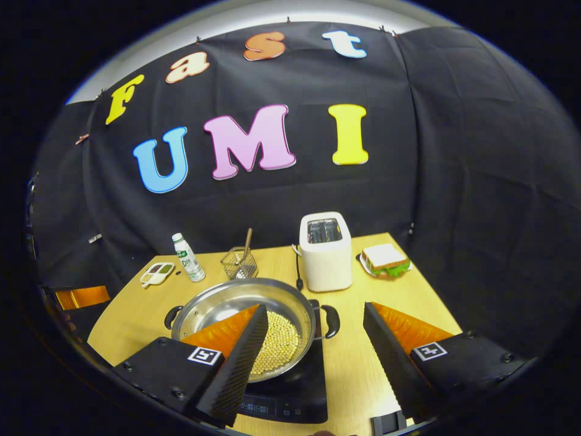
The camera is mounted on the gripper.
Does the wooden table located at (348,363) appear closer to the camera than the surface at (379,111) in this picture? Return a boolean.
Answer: True
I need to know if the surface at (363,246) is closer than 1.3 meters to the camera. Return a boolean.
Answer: True
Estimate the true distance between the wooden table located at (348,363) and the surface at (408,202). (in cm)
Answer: Around 89.9 centimeters
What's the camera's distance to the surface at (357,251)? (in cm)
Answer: Around 64.9 centimeters
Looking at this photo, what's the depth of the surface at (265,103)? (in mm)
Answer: Around 690 millimeters
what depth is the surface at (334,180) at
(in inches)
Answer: Around 32.7 inches
